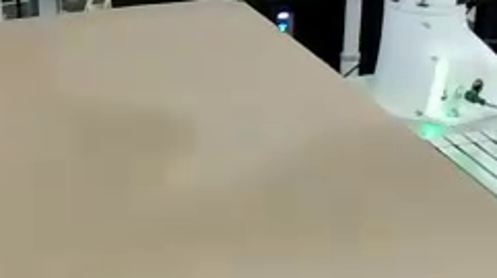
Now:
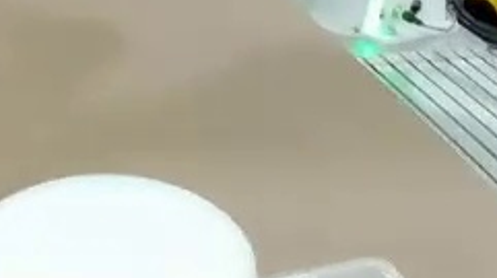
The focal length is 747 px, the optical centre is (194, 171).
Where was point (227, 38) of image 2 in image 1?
[295, 128]
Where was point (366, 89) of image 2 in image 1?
[441, 175]
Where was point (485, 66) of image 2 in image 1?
out of view
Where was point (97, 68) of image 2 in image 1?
[165, 165]
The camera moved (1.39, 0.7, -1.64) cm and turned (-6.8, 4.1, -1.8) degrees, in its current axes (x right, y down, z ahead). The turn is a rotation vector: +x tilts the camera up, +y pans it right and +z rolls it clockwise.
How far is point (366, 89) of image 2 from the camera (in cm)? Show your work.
Match in image 1: (441, 175)
Lens distortion: too large to triangulate
Depth by eye: about 57.1 cm
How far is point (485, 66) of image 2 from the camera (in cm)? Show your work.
Match in image 1: out of view, so can't triangulate
Depth by eye: about 95.0 cm
